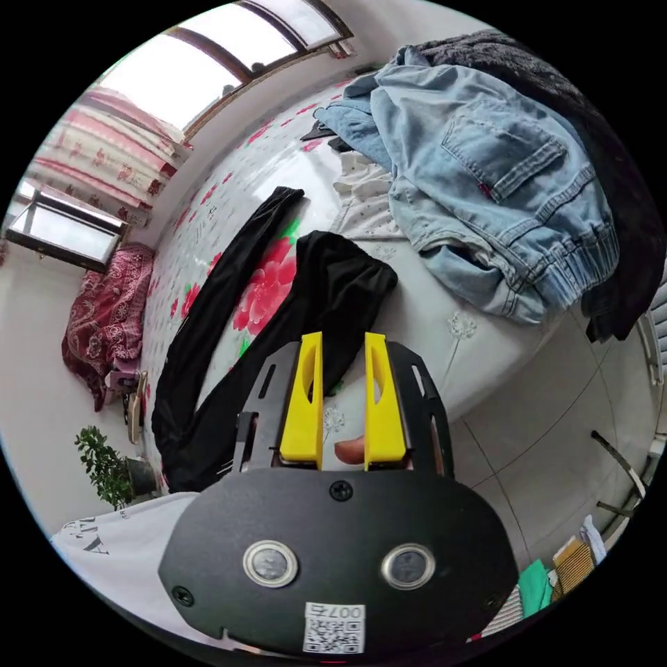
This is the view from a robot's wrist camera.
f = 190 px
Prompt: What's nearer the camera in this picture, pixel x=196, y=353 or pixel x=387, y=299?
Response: pixel x=387, y=299

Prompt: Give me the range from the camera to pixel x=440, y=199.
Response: 177 mm

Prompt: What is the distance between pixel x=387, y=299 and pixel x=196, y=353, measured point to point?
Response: 474 mm

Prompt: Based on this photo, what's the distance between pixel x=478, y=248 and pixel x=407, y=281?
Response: 93 mm

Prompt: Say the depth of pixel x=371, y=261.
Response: 236 mm

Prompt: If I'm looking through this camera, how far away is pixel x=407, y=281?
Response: 225 mm

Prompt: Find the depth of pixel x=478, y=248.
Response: 156 mm

